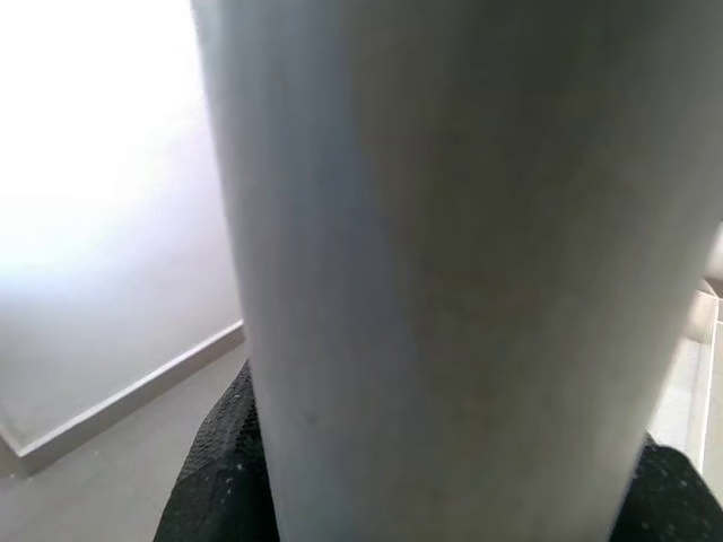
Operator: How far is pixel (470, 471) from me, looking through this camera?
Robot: 6.2 centimetres.
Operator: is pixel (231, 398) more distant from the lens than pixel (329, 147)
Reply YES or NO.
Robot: YES
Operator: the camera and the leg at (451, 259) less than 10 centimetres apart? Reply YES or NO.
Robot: YES
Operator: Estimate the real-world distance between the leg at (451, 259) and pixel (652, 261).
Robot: roughly 2.4 centimetres
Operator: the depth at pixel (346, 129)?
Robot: Depth: 4.9 centimetres.
